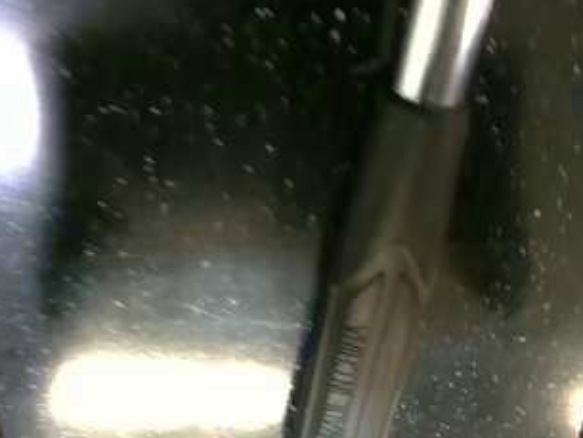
The distance between the lens and the spot at pixel column 568, row 129 is 0.096 m.
Looking through the camera, the spot at pixel column 44, row 111 is about 0.093 m away.
Taking depth into account, the spot at pixel column 432, row 423 and the spot at pixel column 44, row 111 are 0.090 m apart.
